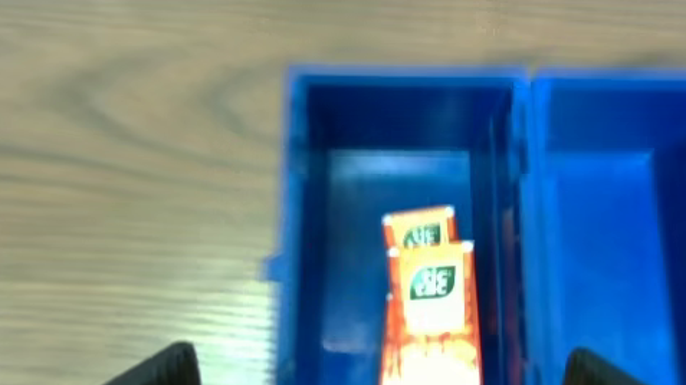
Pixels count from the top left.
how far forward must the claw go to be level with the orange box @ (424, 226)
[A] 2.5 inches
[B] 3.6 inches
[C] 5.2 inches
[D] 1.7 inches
[C]
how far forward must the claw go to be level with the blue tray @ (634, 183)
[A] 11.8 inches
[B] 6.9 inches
[B]
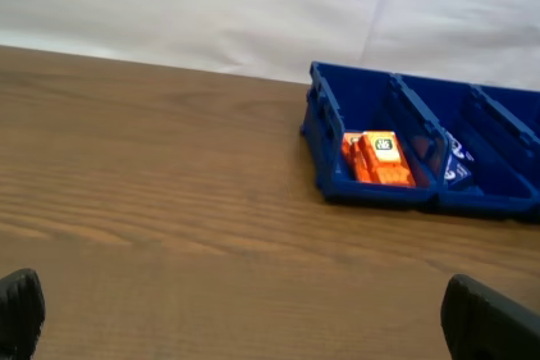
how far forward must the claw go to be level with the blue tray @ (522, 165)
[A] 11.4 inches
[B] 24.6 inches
[A]
